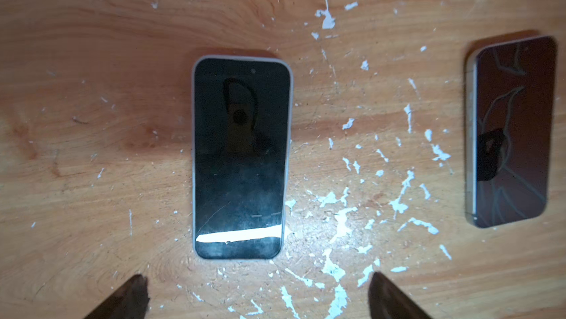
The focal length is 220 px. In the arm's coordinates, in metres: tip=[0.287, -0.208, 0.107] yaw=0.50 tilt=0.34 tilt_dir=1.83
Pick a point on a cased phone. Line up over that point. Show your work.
Cased phone: pixel (239, 158)
Where the gripper would land: (242, 210)
Gap right in the picture ~ -0.003 m
Gap up in the picture ~ 0.040 m
Picture right, in the arm's axes = (cos(yaw), sin(yaw)) = (cos(0.50), sin(0.50)) = (0.878, 0.479)
Picture up, in the arm's axes = (-sin(yaw), cos(yaw)) = (-0.479, 0.878)
Move = gap right * picture right + gap up * picture up = -0.003 * (0.878, 0.479) + 0.040 * (-0.479, 0.878) = (-0.022, 0.034) m
Goal = tip + move = (0.287, -0.208) + (-0.022, 0.034) = (0.265, -0.174) m
Length of the move = sqrt((-0.022)**2 + 0.034**2) = 0.040 m
Already lined up (within 0.02 m)? 0.040 >= 0.02, so no
